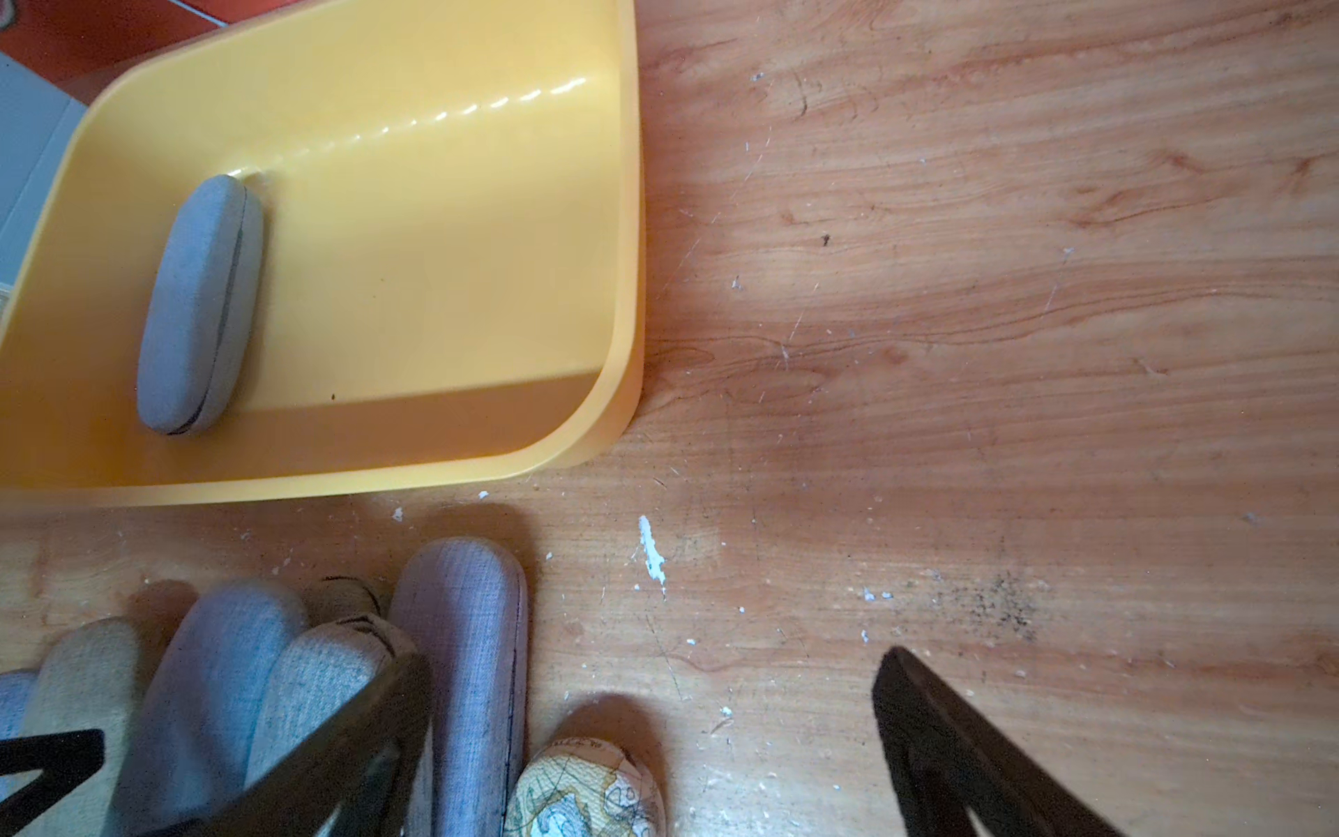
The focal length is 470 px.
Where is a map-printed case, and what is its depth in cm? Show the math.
Pixel: (588, 792)
Edge pixels: (516, 787), (659, 787)
Apparent size = 659 - 516 = 143 px
Real size ≈ 5.4 cm
Depth = focal length · real size / apparent size = 470 · 5.4 / 143 = 17.7 cm
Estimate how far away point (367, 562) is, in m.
0.248
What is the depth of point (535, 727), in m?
0.208
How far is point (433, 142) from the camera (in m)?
0.307
